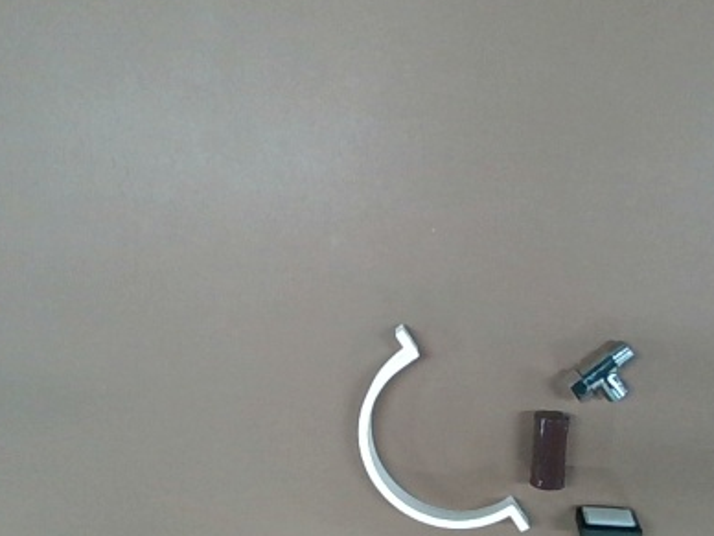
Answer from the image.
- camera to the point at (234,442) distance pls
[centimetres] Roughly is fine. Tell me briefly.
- 62 centimeters or so.
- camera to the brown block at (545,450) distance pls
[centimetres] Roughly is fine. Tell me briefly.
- 56 centimeters or so.
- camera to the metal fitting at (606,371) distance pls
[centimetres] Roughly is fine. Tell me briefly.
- 56 centimeters or so.
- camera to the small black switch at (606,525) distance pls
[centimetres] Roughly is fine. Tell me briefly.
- 55 centimeters or so.
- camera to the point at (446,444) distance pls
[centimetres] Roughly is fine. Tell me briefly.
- 60 centimeters or so.
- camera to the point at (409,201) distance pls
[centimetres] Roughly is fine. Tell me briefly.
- 59 centimeters or so.
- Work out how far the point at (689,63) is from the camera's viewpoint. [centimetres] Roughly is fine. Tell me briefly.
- Around 55 centimeters.
